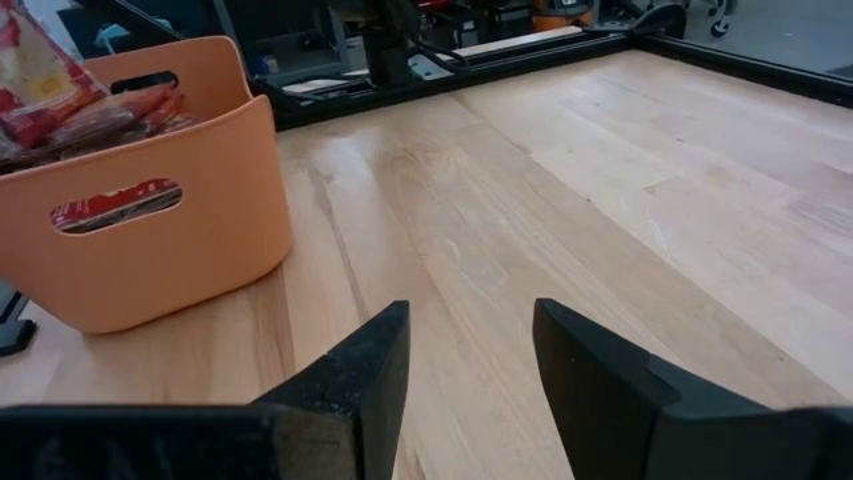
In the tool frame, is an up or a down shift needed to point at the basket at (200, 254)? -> down
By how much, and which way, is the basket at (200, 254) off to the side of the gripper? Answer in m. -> 0.149 metres to the left
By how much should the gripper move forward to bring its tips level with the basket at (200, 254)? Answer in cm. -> 14.5 centimetres
